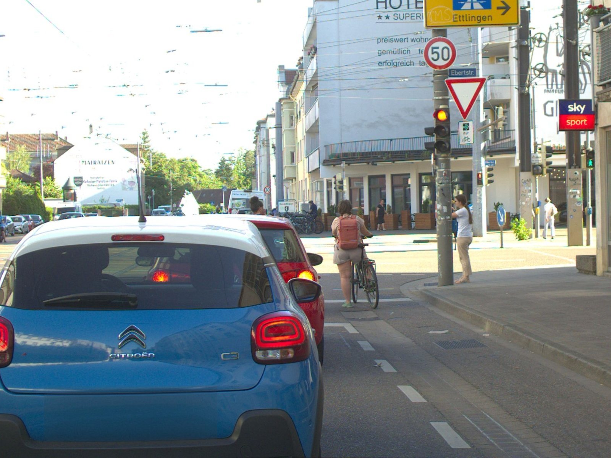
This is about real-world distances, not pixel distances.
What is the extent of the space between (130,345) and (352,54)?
69.1 meters

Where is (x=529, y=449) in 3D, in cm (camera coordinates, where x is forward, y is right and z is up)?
(844, 145, -142)

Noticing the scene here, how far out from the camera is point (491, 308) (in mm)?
17830

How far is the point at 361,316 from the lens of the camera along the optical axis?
1926cm

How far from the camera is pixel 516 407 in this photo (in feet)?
32.8

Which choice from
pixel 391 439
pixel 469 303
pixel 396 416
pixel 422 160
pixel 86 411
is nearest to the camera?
pixel 86 411

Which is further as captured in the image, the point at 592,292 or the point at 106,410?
the point at 592,292

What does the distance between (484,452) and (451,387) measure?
3247 mm

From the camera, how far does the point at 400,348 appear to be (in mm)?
14812

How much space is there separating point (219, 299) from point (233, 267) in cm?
23

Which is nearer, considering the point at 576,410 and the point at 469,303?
the point at 576,410

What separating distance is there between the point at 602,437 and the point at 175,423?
4.05 meters

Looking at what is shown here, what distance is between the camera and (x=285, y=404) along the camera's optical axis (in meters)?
5.68

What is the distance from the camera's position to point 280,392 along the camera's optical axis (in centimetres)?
565

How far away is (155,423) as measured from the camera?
5.54 meters

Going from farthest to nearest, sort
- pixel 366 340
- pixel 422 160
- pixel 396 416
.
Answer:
pixel 422 160 > pixel 366 340 > pixel 396 416

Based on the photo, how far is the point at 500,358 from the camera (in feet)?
43.3

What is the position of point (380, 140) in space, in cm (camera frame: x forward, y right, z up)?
(7390, 424, 497)

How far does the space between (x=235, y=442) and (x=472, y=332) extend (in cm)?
1067

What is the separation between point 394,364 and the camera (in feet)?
42.6

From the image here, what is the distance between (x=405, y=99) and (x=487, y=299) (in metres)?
55.3

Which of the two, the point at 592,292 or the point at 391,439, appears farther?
the point at 592,292

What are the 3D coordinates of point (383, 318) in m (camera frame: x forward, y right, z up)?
(18.73, 1.12, -1.28)
